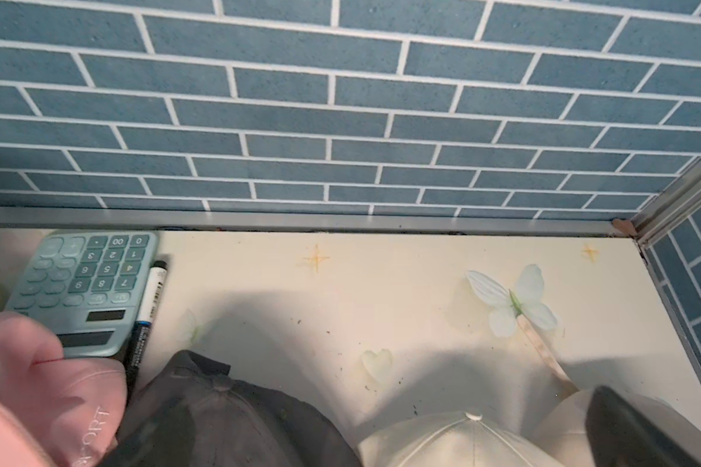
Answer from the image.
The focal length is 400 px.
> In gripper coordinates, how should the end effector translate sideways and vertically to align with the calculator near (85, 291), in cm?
It's 30.8 centimetres to the left and 19.0 centimetres down in the gripper's frame.
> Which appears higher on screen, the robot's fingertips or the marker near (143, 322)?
The marker near (143, 322) is higher in the image.
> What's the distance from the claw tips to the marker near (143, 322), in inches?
16.0 inches, roughly.
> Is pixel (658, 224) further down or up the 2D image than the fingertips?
Pixel (658, 224) is further up in the 2D image.
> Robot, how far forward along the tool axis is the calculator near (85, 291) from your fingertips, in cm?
25.3 centimetres along the approach axis.
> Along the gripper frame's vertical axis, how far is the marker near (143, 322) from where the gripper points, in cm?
The up/down offset of the marker near (143, 322) from the tool axis, in gripper coordinates, is 21.8 centimetres down.
